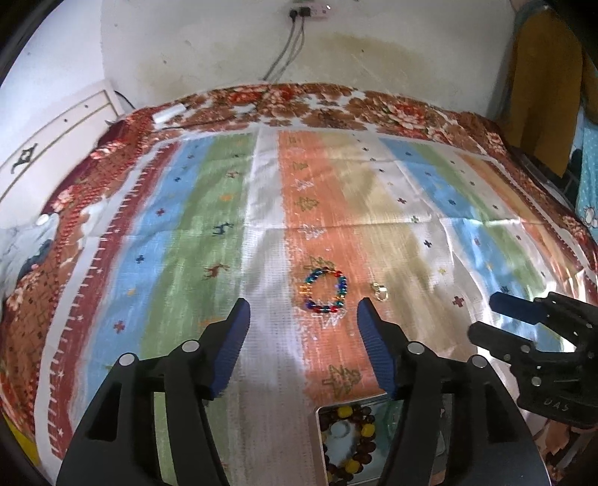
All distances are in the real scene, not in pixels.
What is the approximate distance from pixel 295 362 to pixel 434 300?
203 millimetres

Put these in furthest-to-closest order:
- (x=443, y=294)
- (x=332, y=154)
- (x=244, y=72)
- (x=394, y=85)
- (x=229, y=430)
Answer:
1. (x=394, y=85)
2. (x=244, y=72)
3. (x=332, y=154)
4. (x=443, y=294)
5. (x=229, y=430)

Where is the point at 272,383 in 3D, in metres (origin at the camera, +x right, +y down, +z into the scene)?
(-0.031, 0.137, 0.200)

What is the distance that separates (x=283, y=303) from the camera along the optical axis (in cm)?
26.7

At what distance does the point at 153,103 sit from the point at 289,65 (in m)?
0.659

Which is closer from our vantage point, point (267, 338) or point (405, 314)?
point (267, 338)

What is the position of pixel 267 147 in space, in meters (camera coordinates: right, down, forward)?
(-0.091, -0.249, 0.536)

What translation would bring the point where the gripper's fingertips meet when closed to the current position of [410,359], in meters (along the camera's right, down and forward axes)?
(0.039, 0.006, -0.061)

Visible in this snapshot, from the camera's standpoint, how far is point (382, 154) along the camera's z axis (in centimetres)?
56.2

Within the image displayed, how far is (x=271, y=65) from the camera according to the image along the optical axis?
0.741m

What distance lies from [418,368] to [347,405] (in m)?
0.153

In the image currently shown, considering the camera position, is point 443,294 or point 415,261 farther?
point 415,261

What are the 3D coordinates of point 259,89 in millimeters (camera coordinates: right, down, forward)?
(-181, -662, 788)

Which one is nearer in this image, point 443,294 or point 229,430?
point 229,430

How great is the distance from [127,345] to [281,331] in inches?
7.73

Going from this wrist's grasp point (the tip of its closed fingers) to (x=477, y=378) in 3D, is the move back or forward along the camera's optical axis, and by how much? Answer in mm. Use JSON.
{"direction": "back", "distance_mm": 77}

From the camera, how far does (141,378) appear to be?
0.056m

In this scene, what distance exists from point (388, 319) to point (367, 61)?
3.409 ft

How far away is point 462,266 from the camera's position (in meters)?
0.316

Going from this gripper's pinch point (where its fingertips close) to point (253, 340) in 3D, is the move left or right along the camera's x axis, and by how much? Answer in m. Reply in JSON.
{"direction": "left", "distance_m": 0.053}

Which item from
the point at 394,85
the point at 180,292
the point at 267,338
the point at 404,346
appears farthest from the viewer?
the point at 394,85

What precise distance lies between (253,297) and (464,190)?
0.576 metres

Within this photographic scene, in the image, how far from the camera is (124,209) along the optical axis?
36.7 centimetres

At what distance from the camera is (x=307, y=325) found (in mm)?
250

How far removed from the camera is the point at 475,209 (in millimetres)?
427

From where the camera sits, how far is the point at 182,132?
619mm

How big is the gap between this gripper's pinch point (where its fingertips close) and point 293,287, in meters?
0.155
